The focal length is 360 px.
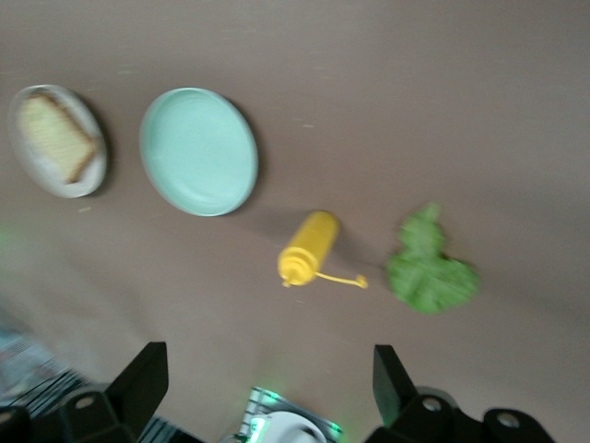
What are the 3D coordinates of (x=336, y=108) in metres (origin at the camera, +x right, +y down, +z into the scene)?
(0.053, -0.154, 0.480)

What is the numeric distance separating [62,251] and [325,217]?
622 mm

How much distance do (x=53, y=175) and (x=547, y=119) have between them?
0.81 metres

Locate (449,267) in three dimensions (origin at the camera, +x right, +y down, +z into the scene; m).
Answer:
(0.211, 0.061, 0.493)

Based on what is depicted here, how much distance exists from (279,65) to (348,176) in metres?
0.18

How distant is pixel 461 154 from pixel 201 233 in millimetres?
435

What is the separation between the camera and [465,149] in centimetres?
44.7

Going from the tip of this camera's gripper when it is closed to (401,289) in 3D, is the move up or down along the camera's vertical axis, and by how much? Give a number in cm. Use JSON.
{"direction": "down", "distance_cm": 3.7}

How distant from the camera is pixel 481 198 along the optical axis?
1.513 ft

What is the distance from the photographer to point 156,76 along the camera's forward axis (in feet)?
1.81

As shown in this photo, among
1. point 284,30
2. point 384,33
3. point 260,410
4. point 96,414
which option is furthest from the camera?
point 260,410

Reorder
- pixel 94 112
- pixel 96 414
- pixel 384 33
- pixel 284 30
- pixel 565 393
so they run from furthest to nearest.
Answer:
pixel 94 112 → pixel 565 393 → pixel 284 30 → pixel 384 33 → pixel 96 414

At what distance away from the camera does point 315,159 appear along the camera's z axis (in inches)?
20.34

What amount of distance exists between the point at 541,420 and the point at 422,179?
425 mm

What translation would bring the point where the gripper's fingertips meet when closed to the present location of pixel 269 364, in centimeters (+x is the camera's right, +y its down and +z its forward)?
(-4.3, 21.6, 53.2)

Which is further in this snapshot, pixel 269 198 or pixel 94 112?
pixel 94 112

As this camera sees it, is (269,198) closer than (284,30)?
No

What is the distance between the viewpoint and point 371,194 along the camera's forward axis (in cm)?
50.8

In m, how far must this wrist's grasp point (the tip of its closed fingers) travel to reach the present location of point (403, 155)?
0.38

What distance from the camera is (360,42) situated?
1.451 feet

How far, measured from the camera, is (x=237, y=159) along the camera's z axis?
0.55 meters

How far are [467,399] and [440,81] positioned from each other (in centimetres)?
49.3

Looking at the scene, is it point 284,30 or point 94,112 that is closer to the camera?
point 284,30

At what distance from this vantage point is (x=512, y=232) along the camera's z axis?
46.3cm

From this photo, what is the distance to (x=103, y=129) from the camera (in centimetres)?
62.5

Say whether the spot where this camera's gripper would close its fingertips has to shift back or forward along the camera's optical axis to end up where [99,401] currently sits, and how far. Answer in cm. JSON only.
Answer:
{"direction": "back", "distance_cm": 5.8}

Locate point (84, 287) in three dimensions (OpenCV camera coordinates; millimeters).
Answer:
(-482, 146, 800)
